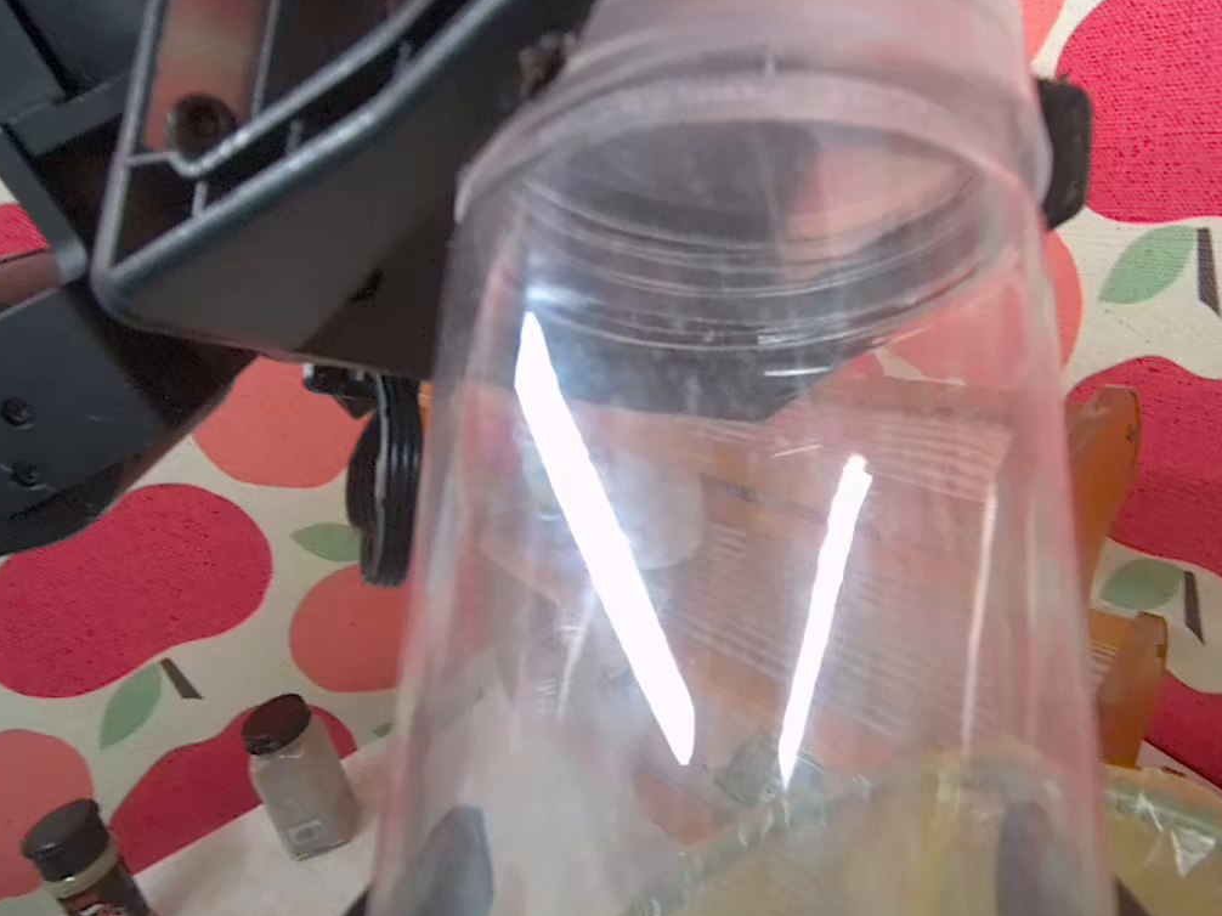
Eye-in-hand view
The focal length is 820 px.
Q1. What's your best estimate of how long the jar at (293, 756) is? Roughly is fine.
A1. About 11 centimetres.

